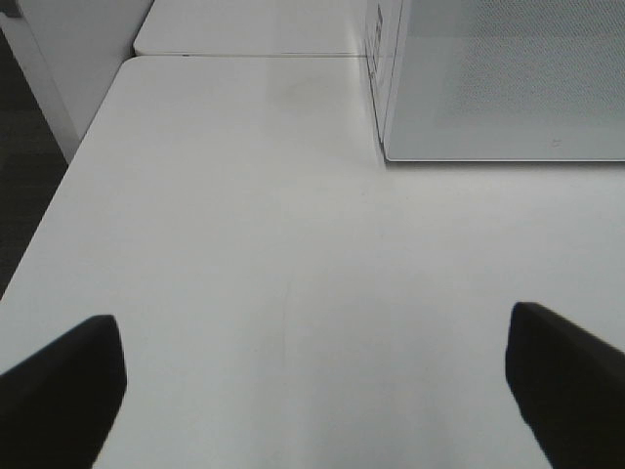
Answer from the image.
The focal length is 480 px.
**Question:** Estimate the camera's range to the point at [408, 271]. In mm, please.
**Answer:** ~447 mm

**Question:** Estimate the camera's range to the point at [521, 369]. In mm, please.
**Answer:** ~114 mm

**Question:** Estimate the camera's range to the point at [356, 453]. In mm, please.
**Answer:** ~339 mm

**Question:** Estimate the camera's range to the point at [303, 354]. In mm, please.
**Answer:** ~391 mm

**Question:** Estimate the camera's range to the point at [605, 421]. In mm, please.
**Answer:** ~85 mm

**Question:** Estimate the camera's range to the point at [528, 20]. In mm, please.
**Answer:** ~412 mm

